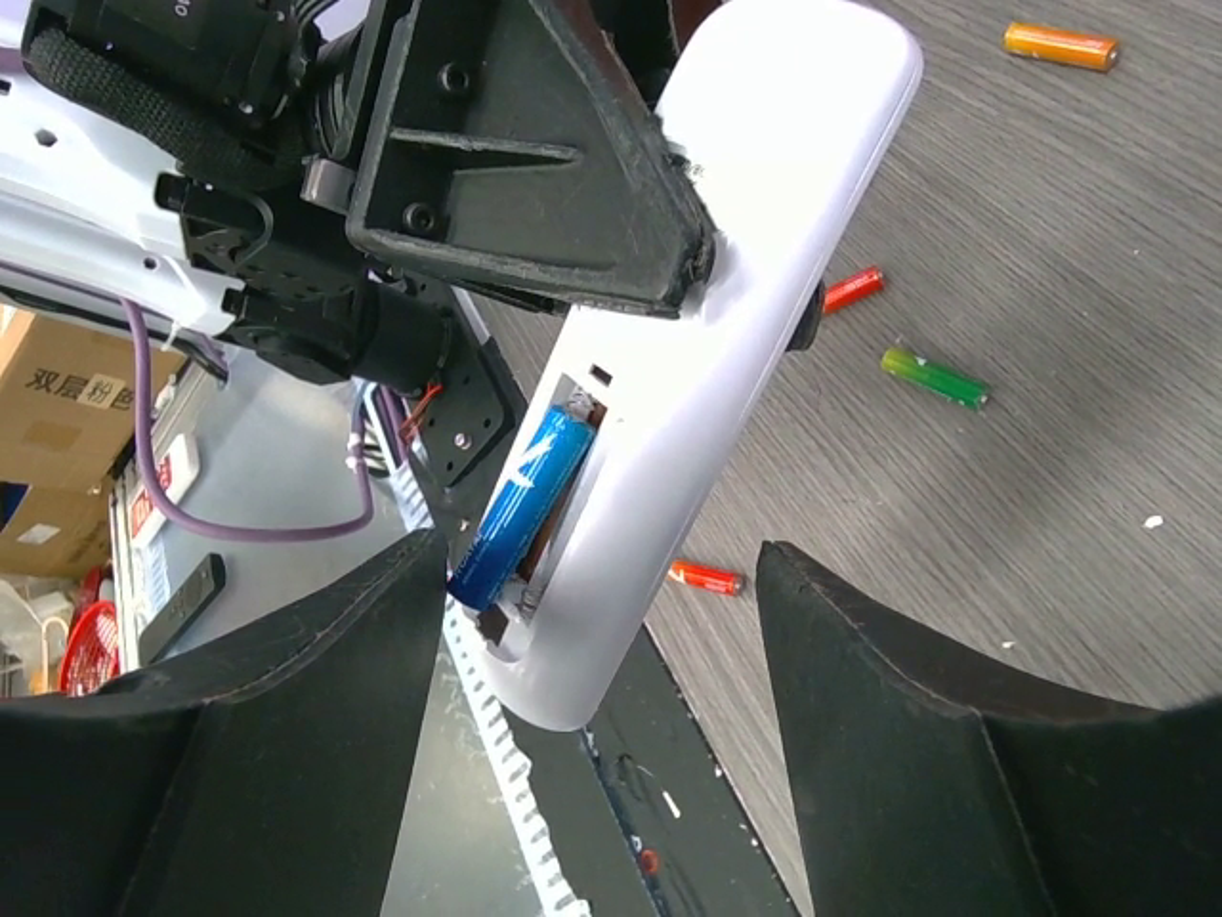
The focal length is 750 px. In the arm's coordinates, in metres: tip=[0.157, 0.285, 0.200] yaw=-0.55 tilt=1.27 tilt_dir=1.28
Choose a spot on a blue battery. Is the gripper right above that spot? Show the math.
Blue battery: at (562, 440)
Where the gripper would land: (599, 548)
Offset right in the picture ≈ 0.004 m
Offset up in the picture ≈ 0.018 m
Picture right, in the arm's axes = (cos(yaw), sin(yaw)) = (cos(-0.55), sin(-0.55)) = (0.853, -0.523)
Picture up, in the arm's axes = (-sin(yaw), cos(yaw)) = (0.523, 0.853)
Move = offset right × picture right + offset up × picture up = 0.004 × (0.853, -0.523) + 0.018 × (0.523, 0.853) = (0.013, 0.013) m
Target = tip + move = (0.157, 0.285) + (0.013, 0.013) = (0.170, 0.298) m
Distance to move = √(0.013² + 0.013²) = 0.018 m
Lined up (within 0.02 m)? 0.018 < 0.02, so yes
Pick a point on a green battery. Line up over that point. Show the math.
Green battery: at (948, 383)
Where the gripper would land: (599, 548)
Offset right in the picture ≈ 0.027 m
Offset up in the picture ≈ 0.087 m
Picture right, in the arm's axes = (cos(yaw), sin(yaw)) = (cos(-0.55), sin(-0.55)) = (0.853, -0.523)
Picture up, in the arm's axes = (-sin(yaw), cos(yaw)) = (0.523, 0.853)
Move = offset right × picture right + offset up × picture up = 0.027 × (0.853, -0.523) + 0.087 × (0.523, 0.853) = (0.069, 0.060) m
Target = tip + move = (0.157, 0.285) + (0.069, 0.060) = (0.226, 0.345) m
Distance to move = √(0.069² + 0.060²) = 0.091 m
Lined up before moving (within 0.02 m)? 0.091 ≥ 0.02, so no
